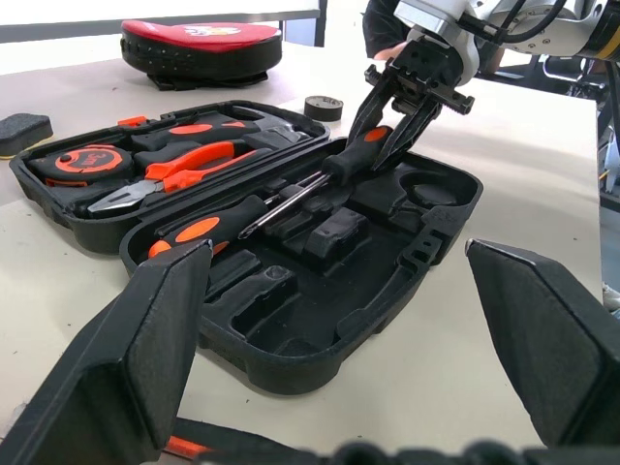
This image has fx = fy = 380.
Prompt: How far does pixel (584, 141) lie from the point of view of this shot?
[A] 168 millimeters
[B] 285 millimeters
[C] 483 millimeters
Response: [C]

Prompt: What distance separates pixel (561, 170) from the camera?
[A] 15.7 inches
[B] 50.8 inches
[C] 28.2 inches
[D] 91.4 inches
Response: [A]

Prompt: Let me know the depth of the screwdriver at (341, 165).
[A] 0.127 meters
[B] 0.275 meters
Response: [B]

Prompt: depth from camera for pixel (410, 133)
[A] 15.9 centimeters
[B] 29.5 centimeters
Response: [B]

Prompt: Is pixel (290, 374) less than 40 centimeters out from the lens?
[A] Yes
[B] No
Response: [A]

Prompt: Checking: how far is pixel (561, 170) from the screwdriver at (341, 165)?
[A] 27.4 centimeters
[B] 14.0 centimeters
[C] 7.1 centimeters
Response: [A]

